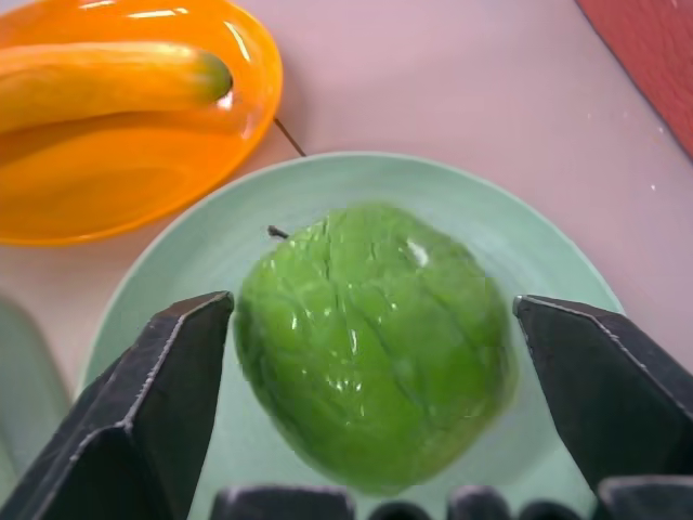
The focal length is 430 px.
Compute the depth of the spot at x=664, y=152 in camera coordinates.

233 mm, roughly.

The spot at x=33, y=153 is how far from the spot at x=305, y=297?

roughly 210 mm

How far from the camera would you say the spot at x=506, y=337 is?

Maybe 93 mm.

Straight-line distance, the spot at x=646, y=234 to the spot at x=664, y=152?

64 mm

